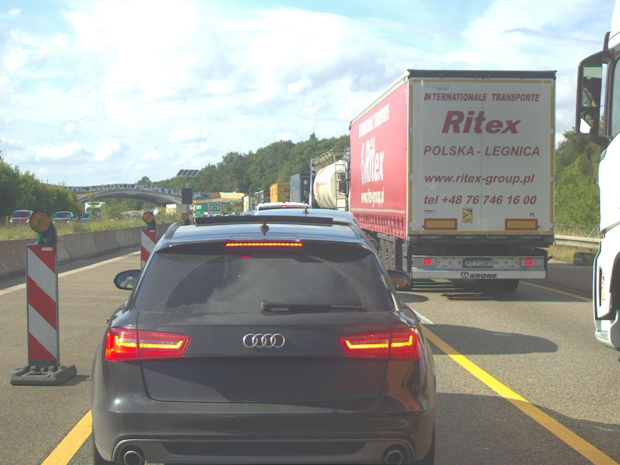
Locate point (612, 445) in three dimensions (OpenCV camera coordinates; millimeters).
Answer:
(2015, 1410, 8868)

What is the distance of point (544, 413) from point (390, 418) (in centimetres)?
411

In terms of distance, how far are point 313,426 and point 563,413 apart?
4.34 metres

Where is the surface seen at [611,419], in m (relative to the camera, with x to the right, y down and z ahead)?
(2.24, 1.38, 9.93)

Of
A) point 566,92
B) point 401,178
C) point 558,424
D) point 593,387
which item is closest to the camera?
point 558,424

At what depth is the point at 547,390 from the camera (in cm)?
1144

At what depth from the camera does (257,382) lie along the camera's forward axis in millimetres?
6413

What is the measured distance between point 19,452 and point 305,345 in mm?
2812

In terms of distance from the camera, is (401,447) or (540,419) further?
(540,419)

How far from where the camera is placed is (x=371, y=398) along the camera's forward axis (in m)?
6.41

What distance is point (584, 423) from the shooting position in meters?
9.75

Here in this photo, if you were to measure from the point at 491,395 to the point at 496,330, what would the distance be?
6.14 metres

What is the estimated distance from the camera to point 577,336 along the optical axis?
16822 millimetres

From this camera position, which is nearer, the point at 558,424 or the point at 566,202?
the point at 558,424

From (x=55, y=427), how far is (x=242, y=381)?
10.7ft

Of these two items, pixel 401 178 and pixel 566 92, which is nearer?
pixel 566 92

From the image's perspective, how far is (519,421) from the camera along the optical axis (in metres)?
9.79

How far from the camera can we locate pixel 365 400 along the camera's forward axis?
644 cm

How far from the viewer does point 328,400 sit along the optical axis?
251 inches

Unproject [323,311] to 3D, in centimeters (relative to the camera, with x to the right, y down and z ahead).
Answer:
(7, 41, 688)

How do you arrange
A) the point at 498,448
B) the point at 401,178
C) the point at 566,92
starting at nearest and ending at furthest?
the point at 498,448 → the point at 566,92 → the point at 401,178

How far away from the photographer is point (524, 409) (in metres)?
10.4

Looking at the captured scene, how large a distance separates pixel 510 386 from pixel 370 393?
5.44m
